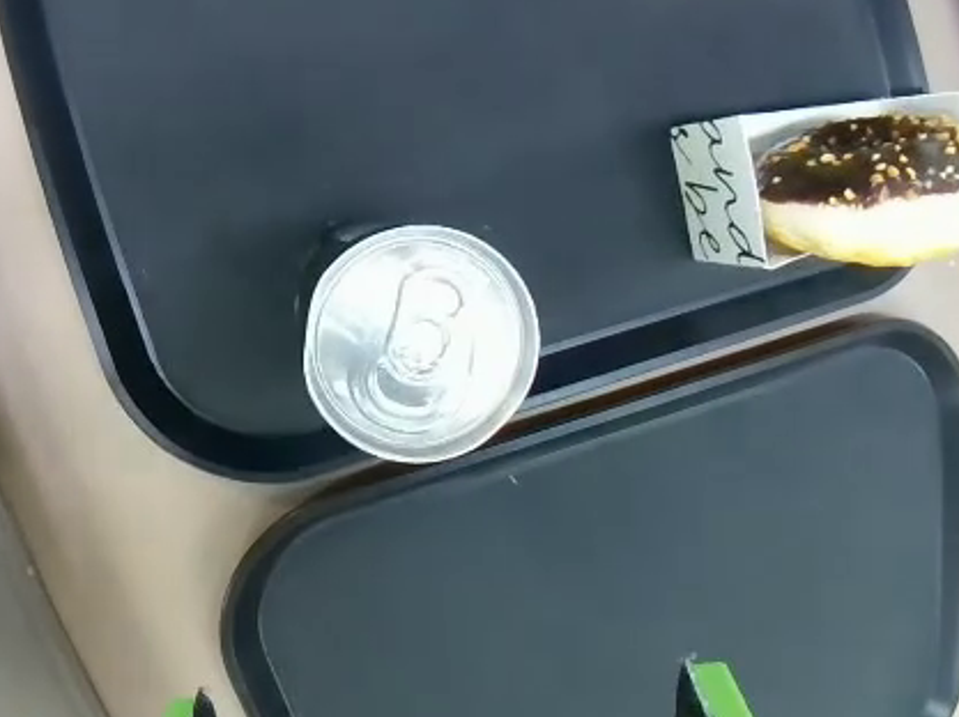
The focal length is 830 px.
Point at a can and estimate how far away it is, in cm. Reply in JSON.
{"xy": [424, 338], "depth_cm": 17.5}
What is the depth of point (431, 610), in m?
0.321
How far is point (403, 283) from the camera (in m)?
0.171
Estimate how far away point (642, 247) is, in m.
0.292
